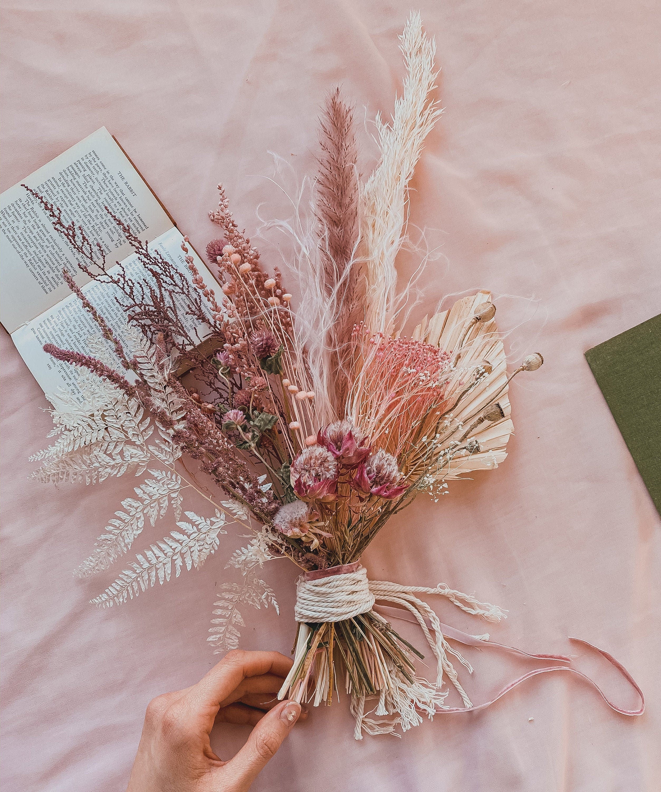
(1) What's the spatial distance between the dried flower bouquet at (293, 413) and pixel (441, 163)? Report lengths in metres. Format: JSON
Solution: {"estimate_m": 0.275}
(2) Could you estimate how far the book page at (83, 326) is from the camera? Report lengths in metres. Format: JSON
Solution: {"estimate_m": 0.656}
(3) If you stretched a string from the book page at (83, 326) straight to the pink velvet ribbon at (530, 674), how long would it be? Report lengths in metres. Format: JSON
Solution: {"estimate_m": 0.495}
(4) Along the viewing direction, how far away is the dried flower bouquet? Report lengths in metres. Format: JSON
Solution: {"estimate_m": 0.583}
